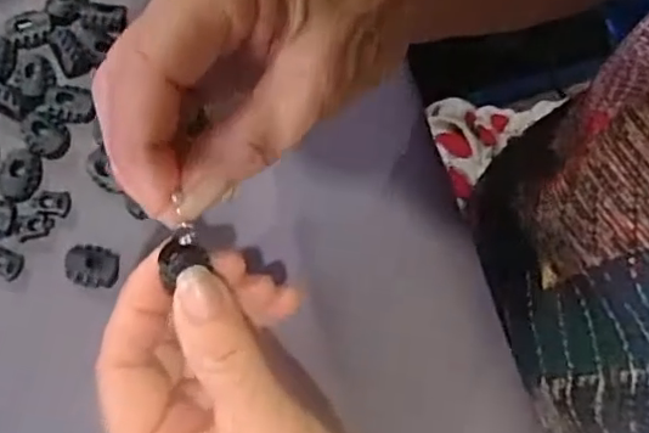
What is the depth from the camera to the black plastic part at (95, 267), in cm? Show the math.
Edges: (64, 267), (119, 267)
True span across the view ≈ 2.3 cm
Span in pixels = 119 - 64 = 55 px
Focal length ≈ 690 px
Distance from the camera = focal length × true span / span in pixels = 690 × 2.3 / 55 = 28.9 cm
